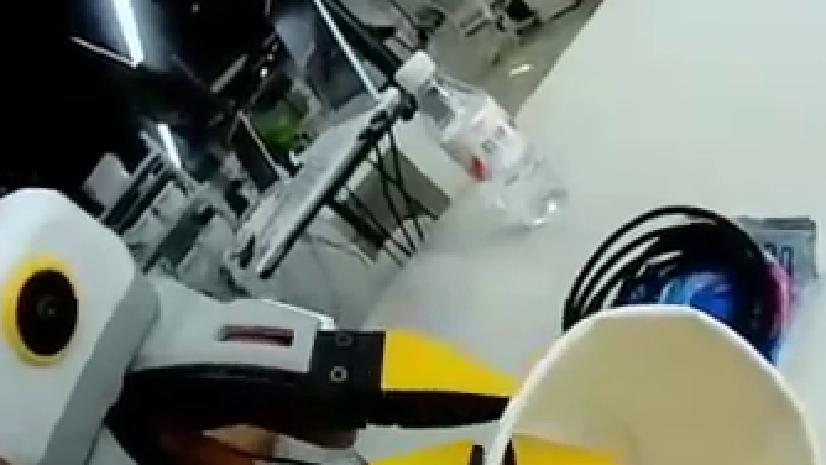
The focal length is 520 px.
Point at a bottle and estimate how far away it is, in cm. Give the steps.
Pixel: (478, 132)
Opposite edges: (411, 59), (551, 216)
Apparent span = sqrt((551 - 411)**2 + (216 - 59)**2) = 210 px
Real span ~ 17.4 cm
Depth = focal length * real span / apparent span = 520 * 17.4 / 210 = 43.1 cm
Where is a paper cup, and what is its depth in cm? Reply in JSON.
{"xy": [654, 387], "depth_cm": 11.7}
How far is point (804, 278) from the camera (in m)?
0.205
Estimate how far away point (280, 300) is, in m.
1.755
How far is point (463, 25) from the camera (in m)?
4.701
